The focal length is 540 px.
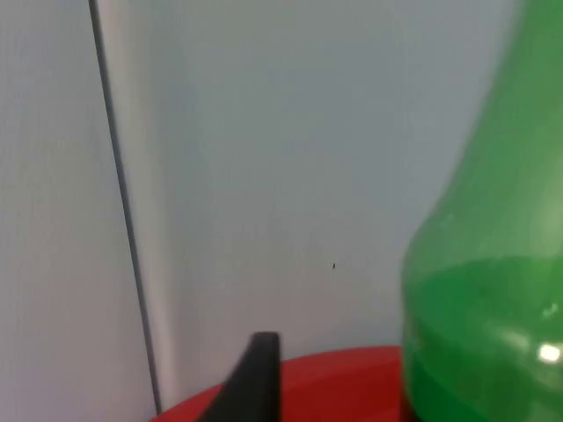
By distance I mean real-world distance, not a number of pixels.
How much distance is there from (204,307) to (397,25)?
17.2 cm

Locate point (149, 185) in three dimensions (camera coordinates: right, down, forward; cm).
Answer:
(-5.9, -1.6, 23.5)

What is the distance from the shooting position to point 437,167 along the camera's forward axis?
0.322m

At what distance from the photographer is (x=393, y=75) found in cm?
28.4

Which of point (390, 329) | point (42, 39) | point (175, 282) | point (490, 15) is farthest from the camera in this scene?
point (390, 329)

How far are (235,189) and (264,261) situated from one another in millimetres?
44

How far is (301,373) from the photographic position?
28.6cm

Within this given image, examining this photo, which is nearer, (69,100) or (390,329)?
(69,100)

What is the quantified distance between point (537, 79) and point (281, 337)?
0.726 feet

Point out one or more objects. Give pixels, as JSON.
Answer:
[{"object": "standing green bottle", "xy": [493, 291]}]

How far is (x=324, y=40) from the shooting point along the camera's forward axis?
0.257 m

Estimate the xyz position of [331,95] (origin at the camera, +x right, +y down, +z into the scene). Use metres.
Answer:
(0.023, -0.062, 0.269)

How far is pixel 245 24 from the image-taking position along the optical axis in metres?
0.235

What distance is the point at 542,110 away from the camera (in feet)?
1.117

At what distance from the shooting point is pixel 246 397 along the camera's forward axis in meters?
0.087

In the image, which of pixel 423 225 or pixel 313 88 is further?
pixel 423 225

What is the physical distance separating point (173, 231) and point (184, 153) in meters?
0.036

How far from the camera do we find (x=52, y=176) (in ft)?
0.699
